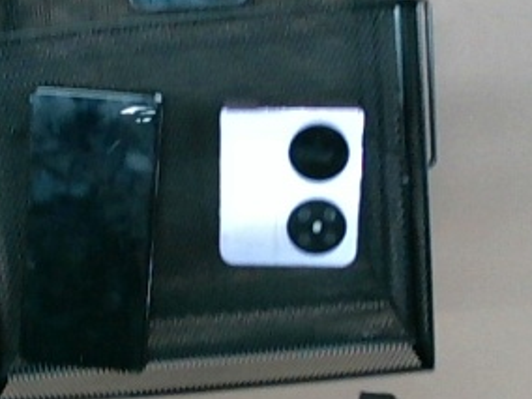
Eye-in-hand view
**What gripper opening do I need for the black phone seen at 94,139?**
68 millimetres

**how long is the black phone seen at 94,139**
157 millimetres

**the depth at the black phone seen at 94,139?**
390 millimetres

